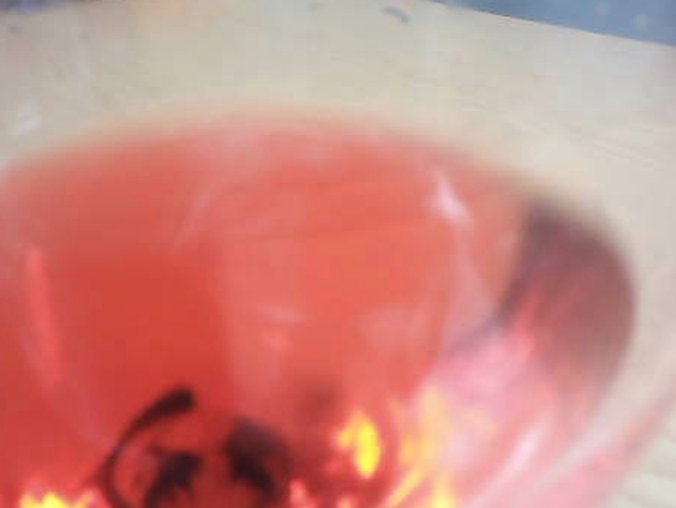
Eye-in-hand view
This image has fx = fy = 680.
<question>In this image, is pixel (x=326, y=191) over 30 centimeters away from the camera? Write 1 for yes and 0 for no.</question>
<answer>1</answer>
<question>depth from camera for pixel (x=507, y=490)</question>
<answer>Pixel (x=507, y=490) sits about 19 centimeters away.</answer>
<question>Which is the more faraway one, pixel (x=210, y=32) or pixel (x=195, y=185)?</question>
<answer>I'd go with pixel (x=210, y=32).</answer>
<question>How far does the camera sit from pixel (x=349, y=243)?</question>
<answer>It's about 32 centimeters away.</answer>
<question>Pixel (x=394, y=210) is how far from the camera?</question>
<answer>It's roughly 34 centimeters from the lens.</answer>
